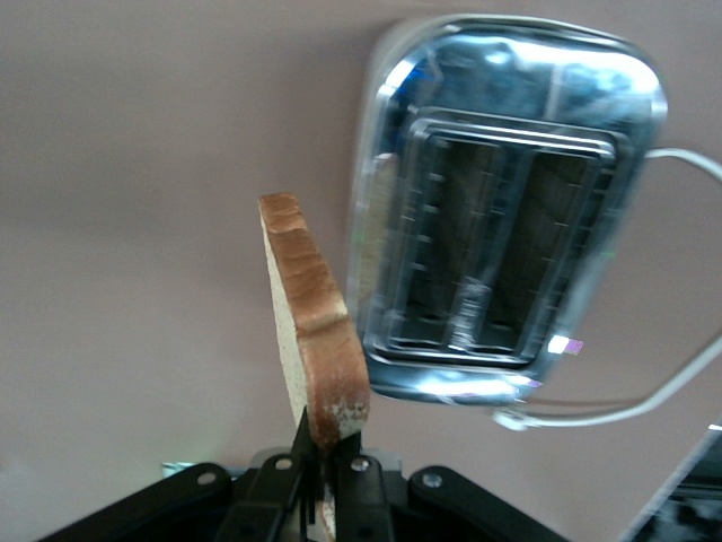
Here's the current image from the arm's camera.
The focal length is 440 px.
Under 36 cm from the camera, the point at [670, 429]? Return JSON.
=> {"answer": false}
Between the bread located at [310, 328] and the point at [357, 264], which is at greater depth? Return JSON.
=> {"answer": "point at [357, 264]"}
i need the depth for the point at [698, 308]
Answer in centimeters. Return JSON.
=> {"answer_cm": 50.8}
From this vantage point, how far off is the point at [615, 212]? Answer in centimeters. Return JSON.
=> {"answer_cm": 24.6}
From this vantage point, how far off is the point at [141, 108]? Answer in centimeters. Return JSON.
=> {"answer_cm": 38.2}
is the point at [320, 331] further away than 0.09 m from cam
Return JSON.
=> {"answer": true}
